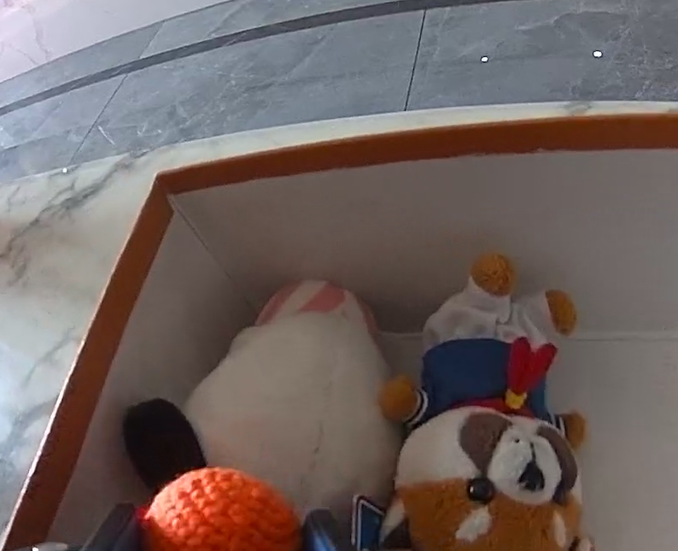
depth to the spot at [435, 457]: 18.7 centimeters
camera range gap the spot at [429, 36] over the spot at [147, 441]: 99.8 centimeters
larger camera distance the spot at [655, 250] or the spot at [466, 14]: the spot at [466, 14]
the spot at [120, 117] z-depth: 143.7 centimeters
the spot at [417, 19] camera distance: 124.5 centimeters
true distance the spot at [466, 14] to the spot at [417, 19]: 10.5 centimeters
